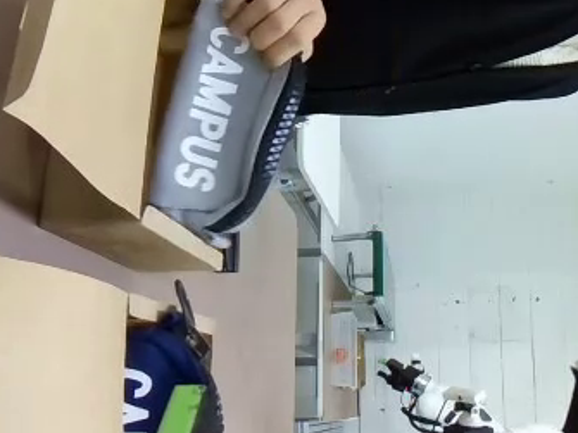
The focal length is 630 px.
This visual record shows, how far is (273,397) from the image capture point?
1.044 metres

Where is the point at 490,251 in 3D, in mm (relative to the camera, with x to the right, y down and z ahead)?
(1334, 228, 3994)

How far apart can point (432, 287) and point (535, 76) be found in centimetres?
342.9

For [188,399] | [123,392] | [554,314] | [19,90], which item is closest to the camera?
[188,399]

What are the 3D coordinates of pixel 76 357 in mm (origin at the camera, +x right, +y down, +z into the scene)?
(-124, 80, 342)

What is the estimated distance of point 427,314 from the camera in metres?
3.987

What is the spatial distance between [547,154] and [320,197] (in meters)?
2.473

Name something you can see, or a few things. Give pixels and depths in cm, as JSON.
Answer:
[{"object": "grey pouch", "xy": [218, 125], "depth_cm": 50.8}]

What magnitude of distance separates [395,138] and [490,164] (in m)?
0.666

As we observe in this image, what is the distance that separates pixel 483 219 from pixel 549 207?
0.460 meters

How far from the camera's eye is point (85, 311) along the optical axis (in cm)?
35.5

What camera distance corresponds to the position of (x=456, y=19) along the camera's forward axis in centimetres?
68.7

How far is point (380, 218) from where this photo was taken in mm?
4329

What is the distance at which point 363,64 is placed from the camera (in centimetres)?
74.5

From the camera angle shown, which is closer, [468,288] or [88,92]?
[88,92]

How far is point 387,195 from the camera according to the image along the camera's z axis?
437.1 centimetres

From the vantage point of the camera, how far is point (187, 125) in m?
0.492

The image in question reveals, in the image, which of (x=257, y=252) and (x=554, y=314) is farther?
(x=554, y=314)
